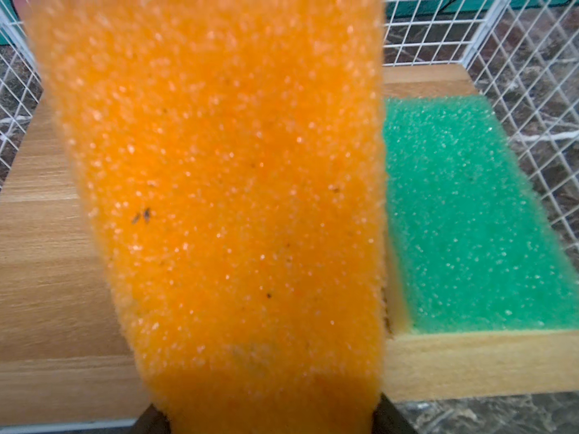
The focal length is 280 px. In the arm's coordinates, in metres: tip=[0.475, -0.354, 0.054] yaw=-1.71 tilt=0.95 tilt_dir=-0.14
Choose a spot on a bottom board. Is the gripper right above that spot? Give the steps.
Bottom board: at (32, 361)
Where the gripper would land: (264, 399)
Offset right in the picture ≈ -0.099 m
Offset up in the picture ≈ 0.013 m
Picture right, in the arm's axes = (cos(yaw), sin(yaw)) = (cos(-1.71), sin(-1.71)) = (-0.139, -0.990)
Picture up, in the arm's axes = (-sin(yaw), cos(yaw)) = (0.990, -0.139)
Move = offset right × picture right + offset up × picture up = -0.099 × (-0.139, -0.990) + 0.013 × (0.990, -0.139) = (0.027, 0.096) m
New position = tip + move = (0.475, -0.354) + (0.027, 0.096) = (0.502, -0.258) m
Distance to move = √(0.027² + 0.096²) = 0.100 m
Lined up (within 0.02 m)? 0.100 ≥ 0.02, so no
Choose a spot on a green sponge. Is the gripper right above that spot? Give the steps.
Green sponge: at (488, 273)
Where the gripper would land: (264, 399)
Offset right in the picture ≈ 0.089 m
Offset up in the picture ≈ 0.041 m
Picture right, in the arm's axes = (cos(yaw), sin(yaw)) = (cos(-1.71), sin(-1.71)) = (-0.139, -0.990)
Picture up, in the arm's axes = (-sin(yaw), cos(yaw)) = (0.990, -0.139)
Move = offset right × picture right + offset up × picture up = 0.089 × (-0.139, -0.990) + 0.041 × (0.990, -0.139) = (0.028, -0.094) m
New position = tip + move = (0.475, -0.354) + (0.028, -0.094) = (0.503, -0.448) m
Distance to move = √(0.028² + (-0.094)²) = 0.098 m
Lined up (within 0.02 m)? 0.098 ≥ 0.02, so no
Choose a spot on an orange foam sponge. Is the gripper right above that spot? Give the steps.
Orange foam sponge: at (216, 104)
Where the gripper would land: (264, 399)
Offset right in the picture ≈ -0.011 m
Offset up in the picture ≈ 0.050 m
Picture right, in the arm's axes = (cos(yaw), sin(yaw)) = (cos(-1.71), sin(-1.71)) = (-0.139, -0.990)
Picture up, in the arm's axes = (-sin(yaw), cos(yaw)) = (0.990, -0.139)
Move = offset right × picture right + offset up × picture up = -0.011 × (-0.139, -0.990) + 0.050 × (0.990, -0.139) = (0.051, 0.004) m
New position = tip + move = (0.475, -0.354) + (0.051, 0.004) = (0.526, -0.350) m
Distance to move = √(0.051² + 0.004²) = 0.051 m
Lined up (within 0.02 m)? 0.051 ≥ 0.02, so no
